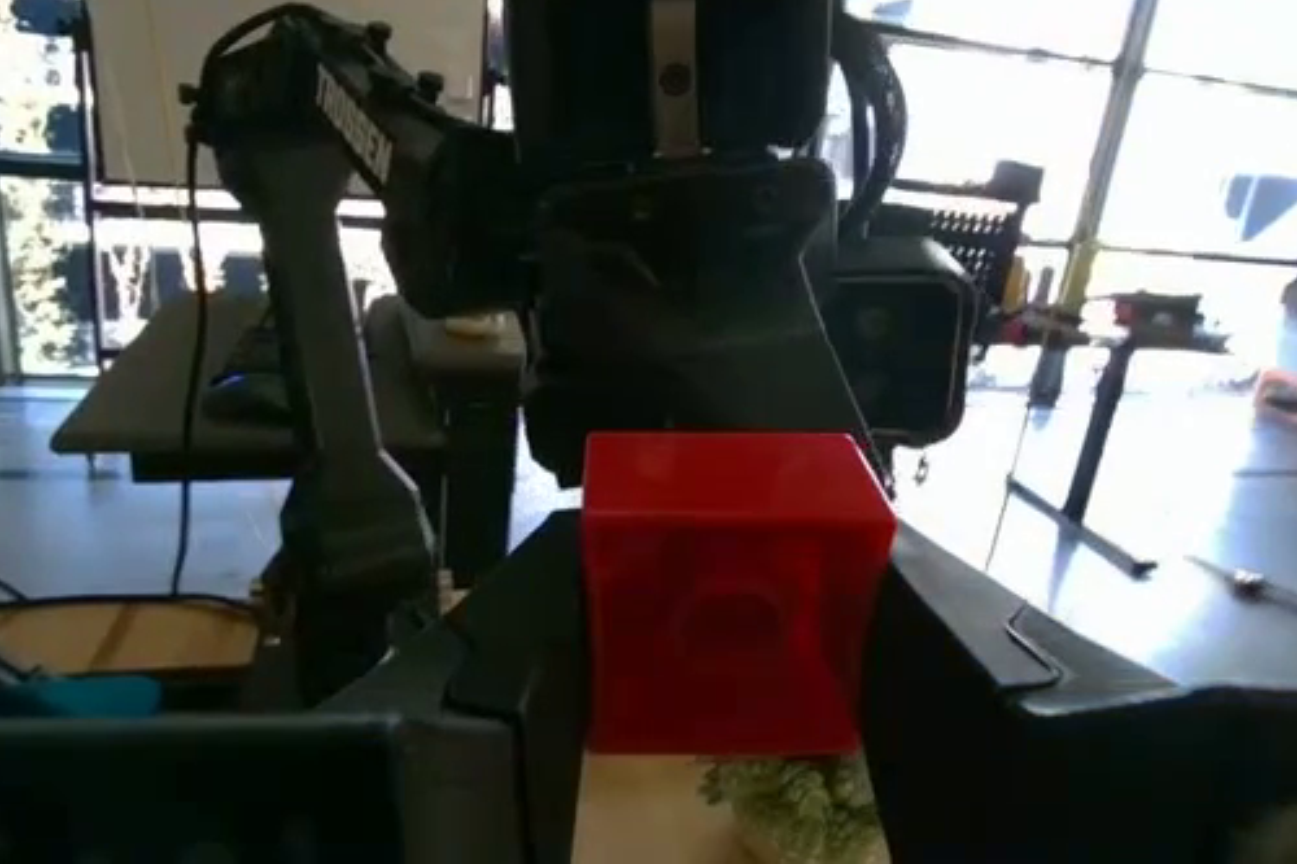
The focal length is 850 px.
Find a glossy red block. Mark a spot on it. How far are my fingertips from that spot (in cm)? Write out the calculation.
Where the fingertips would meet: pixel (709, 541), depth ≈ 10.9 cm
Glossy red block: pixel (735, 517), depth ≈ 8.4 cm
Forward = object depth − fingertip depth = 8.4 − 10.9 = -2.5 cm
Right of the fingertips ≈ 0.0 cm
Down from the fingertips ≈ -0.7 cm
Total distance = √(forward² + right² + down²) = √((-2.5)² + 0.0² + (-0.7)²) = 2.6 cm
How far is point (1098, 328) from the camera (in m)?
2.665
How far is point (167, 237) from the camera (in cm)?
296.2
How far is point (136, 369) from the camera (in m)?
0.921
